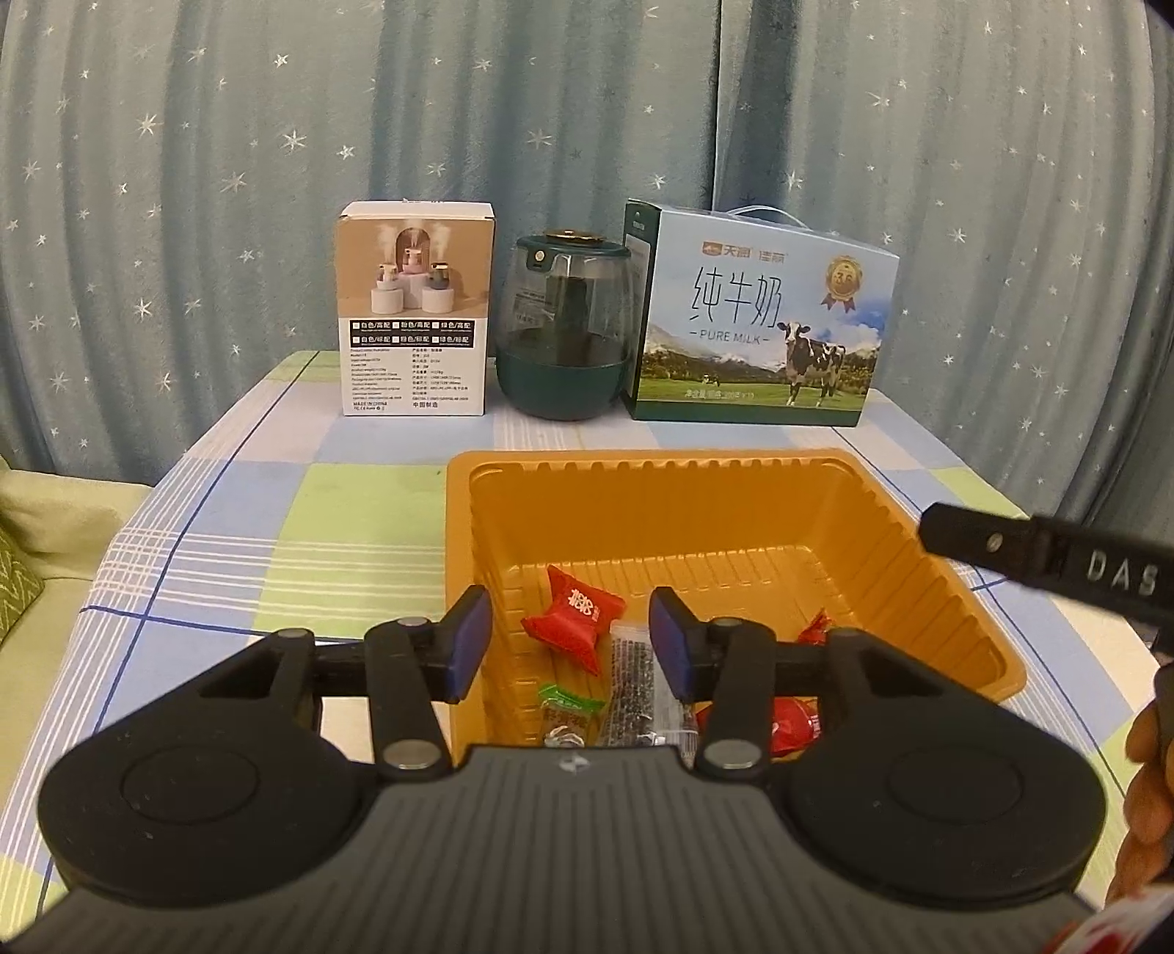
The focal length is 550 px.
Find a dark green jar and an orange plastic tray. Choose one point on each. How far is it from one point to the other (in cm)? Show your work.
Dark green jar: pixel (564, 329), depth ≈ 46.7 cm
Orange plastic tray: pixel (768, 538), depth ≈ 36.1 cm
Gap in the image plane ≈ 22.1 cm
Depth gap = 46.7 − 36.1 = 10.6 cm
Distance = √(gap in the image plane² + depth gap²) = √(22.1² + 10.6²) = 24.5 cm
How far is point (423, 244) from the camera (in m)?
0.420
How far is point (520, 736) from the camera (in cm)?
23.1
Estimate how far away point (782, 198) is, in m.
0.603
